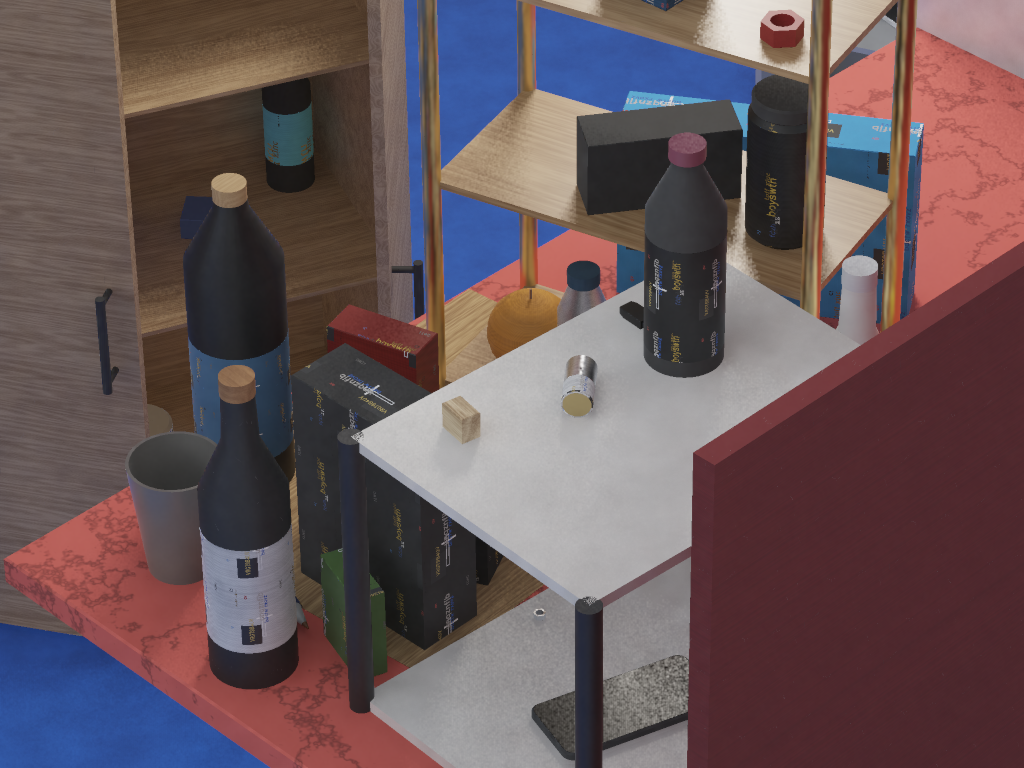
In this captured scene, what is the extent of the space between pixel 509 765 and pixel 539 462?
0.279m

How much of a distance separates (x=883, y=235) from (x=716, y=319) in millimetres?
536

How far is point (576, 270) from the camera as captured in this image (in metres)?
3.723

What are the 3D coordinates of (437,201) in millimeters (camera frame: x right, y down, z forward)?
(-66, -163, 3711)

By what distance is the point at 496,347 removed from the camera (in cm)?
381.0

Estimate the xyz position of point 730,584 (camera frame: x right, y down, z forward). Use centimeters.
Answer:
(15.2, 13.9, 289.6)

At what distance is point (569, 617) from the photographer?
355.6cm

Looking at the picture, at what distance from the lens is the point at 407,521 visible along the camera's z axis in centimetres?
346.8

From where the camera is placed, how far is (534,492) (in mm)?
3255

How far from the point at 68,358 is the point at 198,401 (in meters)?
1.062

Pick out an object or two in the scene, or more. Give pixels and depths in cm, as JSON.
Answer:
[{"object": "nut", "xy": [782, 28], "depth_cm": 345.6}, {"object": "block", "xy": [461, 419], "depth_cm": 329.0}]

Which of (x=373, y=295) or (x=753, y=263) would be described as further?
(x=373, y=295)

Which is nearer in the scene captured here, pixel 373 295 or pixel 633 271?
pixel 633 271

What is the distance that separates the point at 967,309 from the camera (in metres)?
2.968

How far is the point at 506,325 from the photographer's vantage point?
3797 millimetres

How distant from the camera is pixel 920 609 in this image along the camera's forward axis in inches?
122.27

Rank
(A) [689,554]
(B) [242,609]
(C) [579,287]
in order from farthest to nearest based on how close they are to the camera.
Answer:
(C) [579,287] → (B) [242,609] → (A) [689,554]

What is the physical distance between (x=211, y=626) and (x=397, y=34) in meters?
1.346
